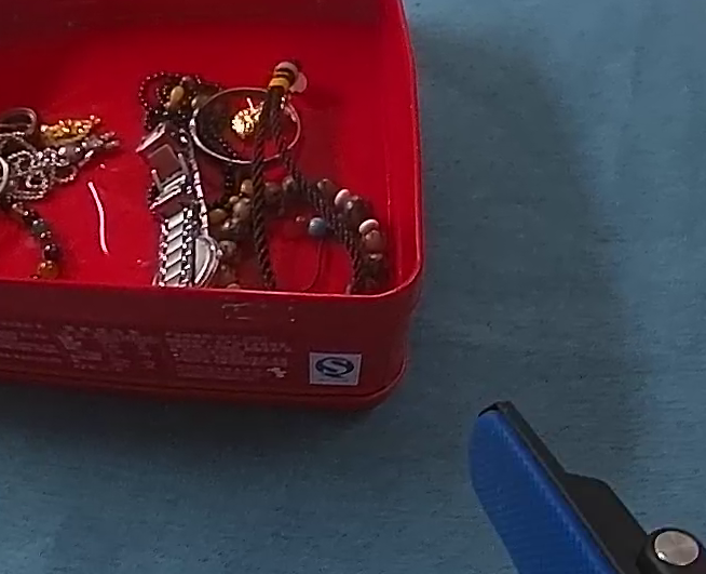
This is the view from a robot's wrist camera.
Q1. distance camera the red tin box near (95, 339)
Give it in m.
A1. 0.188

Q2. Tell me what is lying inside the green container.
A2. The container is red, not green.

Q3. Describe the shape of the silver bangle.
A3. The silver bangle is a round ring.

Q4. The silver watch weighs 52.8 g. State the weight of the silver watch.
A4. The silver watch weighs 52.8 g.

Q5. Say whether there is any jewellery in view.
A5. Yes, there is jewellery in view.

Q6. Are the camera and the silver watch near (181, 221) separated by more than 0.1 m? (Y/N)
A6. Y.

